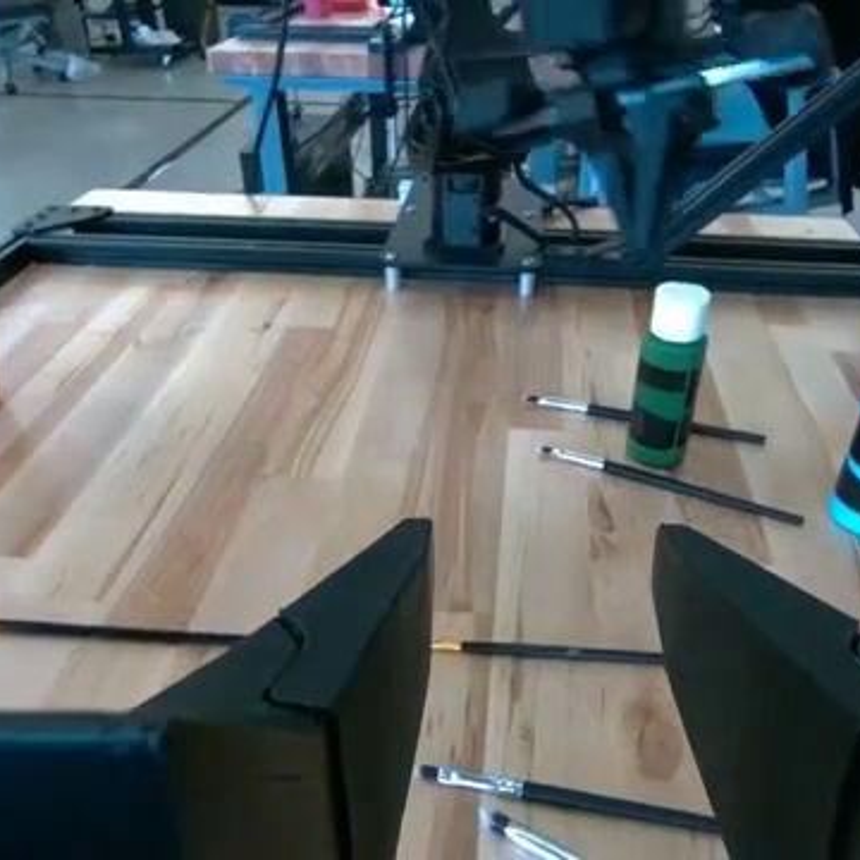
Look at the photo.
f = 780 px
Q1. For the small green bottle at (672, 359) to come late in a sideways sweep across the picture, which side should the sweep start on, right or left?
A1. left

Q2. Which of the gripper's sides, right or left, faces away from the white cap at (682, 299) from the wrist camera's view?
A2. left

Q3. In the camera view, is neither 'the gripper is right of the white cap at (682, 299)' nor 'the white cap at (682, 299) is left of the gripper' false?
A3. no

